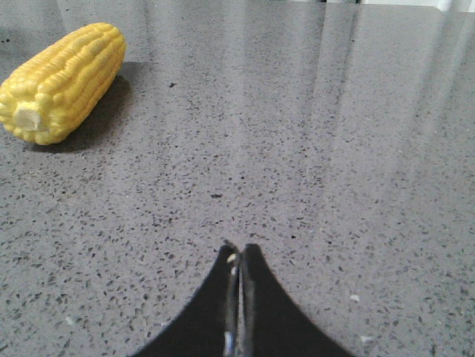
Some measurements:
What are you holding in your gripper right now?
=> I'm not holding anything; the gripper looks empty.
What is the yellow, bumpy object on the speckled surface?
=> It looks like an ear of corn, possibly a toy one.
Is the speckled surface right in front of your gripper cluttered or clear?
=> The surface right in front of the gripper is clear.
Give the distance from the end effector fingertips to the corn located at x=64, y=82. (Unit: centimeters) No need to be exact. Just the number.
=> 18
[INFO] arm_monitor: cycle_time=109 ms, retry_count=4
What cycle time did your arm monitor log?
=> 109 ms
